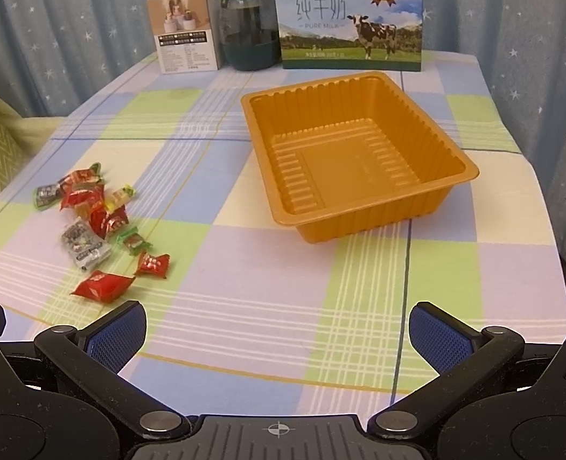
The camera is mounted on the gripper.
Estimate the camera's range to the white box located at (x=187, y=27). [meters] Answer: 0.738
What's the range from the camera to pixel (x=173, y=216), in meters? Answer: 0.482
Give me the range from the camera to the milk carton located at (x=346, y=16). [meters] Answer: 0.663
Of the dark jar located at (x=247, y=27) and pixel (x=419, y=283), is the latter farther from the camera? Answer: no
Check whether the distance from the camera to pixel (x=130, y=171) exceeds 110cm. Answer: no
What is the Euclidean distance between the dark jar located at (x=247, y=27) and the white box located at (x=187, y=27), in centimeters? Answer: 13.0
